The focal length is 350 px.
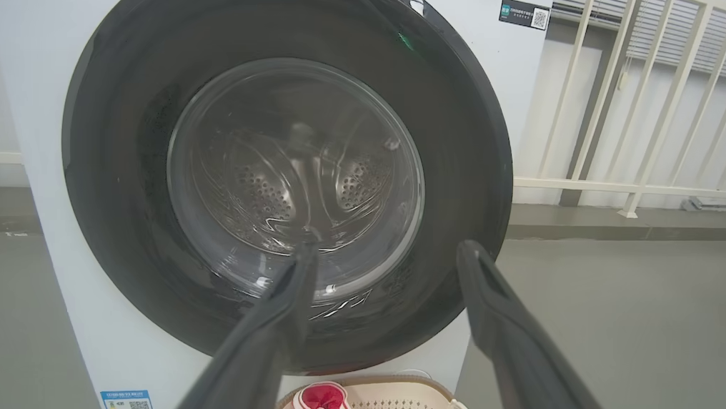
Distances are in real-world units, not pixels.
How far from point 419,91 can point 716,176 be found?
6.990 feet

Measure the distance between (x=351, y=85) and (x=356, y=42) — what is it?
0.173 feet

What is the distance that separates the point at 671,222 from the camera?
1.538 metres

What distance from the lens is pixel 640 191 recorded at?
1564mm

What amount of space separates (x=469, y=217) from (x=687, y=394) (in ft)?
2.656

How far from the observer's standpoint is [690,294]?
43.03 inches

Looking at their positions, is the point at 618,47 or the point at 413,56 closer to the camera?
the point at 413,56

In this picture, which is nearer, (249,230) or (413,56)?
(413,56)

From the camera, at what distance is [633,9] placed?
124.2 cm

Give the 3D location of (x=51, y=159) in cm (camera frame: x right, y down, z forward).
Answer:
(-34.0, -4.9, 38.9)

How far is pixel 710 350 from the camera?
2.815 ft

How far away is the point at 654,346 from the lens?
0.867 meters

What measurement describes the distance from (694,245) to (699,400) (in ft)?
3.480

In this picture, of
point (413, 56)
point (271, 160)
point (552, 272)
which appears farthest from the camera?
point (552, 272)

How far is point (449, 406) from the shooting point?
54.2 centimetres

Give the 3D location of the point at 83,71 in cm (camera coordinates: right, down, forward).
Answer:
(-26.6, -12.7, 33.6)

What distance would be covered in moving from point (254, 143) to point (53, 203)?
0.766 ft

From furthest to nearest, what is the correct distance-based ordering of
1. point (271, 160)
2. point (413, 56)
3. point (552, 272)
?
1. point (552, 272)
2. point (271, 160)
3. point (413, 56)

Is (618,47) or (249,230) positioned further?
(618,47)

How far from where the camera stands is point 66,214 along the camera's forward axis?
416 millimetres

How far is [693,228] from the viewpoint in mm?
1501

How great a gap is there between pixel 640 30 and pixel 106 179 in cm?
182.0

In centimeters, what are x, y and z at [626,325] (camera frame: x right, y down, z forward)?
(75.8, 35.2, 94.8)
